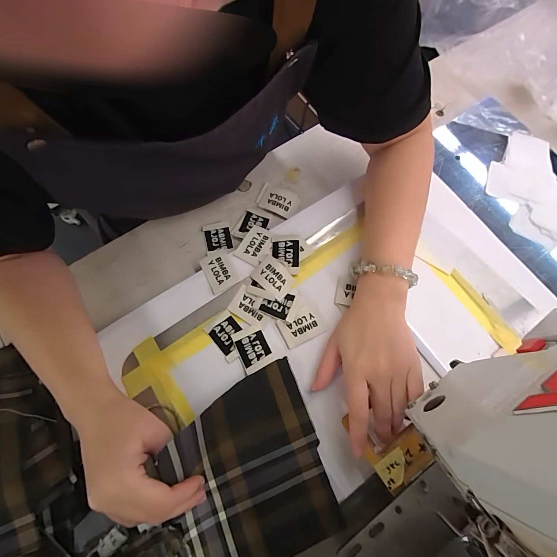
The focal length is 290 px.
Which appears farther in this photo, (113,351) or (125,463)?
(113,351)

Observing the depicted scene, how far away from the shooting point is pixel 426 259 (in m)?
0.364

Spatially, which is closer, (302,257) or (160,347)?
(160,347)

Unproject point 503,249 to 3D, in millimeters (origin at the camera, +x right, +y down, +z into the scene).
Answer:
(280, -37, 365)

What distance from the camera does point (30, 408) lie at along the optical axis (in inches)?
11.23

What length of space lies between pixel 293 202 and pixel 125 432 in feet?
1.021

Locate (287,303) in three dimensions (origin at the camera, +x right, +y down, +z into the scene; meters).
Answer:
(0.011, 0.029, 0.335)

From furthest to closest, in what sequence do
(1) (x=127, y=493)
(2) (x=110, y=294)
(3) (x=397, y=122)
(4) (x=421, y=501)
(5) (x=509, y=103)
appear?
(5) (x=509, y=103), (2) (x=110, y=294), (3) (x=397, y=122), (4) (x=421, y=501), (1) (x=127, y=493)

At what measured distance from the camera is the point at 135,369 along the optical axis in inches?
12.23

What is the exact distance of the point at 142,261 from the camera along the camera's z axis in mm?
370

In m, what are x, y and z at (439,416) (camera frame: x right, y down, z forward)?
(0.106, 0.091, 0.193)

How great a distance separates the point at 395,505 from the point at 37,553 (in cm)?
31.0

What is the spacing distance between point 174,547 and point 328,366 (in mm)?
204

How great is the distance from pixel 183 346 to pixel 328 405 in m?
0.167

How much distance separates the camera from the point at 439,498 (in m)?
0.252

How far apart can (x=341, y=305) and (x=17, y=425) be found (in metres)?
0.335

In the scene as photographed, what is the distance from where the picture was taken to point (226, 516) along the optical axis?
275 millimetres

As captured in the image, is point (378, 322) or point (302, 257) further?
point (302, 257)

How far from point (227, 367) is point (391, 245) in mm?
218

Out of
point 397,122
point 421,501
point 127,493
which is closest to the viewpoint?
point 127,493

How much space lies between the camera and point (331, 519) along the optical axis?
0.906 ft

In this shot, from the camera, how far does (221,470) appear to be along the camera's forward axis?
0.284m

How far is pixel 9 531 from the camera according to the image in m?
0.247
